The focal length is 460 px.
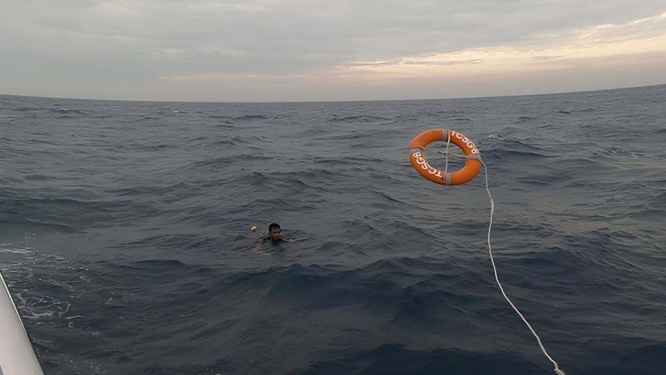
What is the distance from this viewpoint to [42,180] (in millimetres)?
14484

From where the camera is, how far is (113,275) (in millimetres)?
7734

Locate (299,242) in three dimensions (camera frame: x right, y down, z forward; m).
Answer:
(-0.68, 1.14, 9.52)

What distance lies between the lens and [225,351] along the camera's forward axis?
5.53 meters

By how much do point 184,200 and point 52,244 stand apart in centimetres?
398

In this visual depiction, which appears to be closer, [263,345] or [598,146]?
[263,345]

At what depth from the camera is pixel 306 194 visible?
44.8 ft

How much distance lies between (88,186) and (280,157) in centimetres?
841

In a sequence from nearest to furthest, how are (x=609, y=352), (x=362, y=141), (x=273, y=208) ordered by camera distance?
(x=609, y=352)
(x=273, y=208)
(x=362, y=141)

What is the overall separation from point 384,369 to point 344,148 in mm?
18689

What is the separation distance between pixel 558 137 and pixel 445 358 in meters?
20.9

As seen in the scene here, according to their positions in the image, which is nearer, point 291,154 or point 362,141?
point 291,154

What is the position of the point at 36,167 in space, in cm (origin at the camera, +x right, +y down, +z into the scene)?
(-1058, -72, 1656)

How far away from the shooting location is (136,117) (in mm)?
44031

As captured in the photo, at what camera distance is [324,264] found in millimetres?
8281

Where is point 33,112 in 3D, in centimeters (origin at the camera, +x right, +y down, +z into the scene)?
(-2683, -669, 4156)

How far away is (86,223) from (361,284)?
6921 millimetres

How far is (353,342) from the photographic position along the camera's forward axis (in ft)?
18.7

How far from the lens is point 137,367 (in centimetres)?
521

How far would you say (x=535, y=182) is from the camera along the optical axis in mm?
14039

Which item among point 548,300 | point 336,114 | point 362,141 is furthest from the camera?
point 336,114

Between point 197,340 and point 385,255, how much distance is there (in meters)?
3.93

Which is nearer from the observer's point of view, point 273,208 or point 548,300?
point 548,300
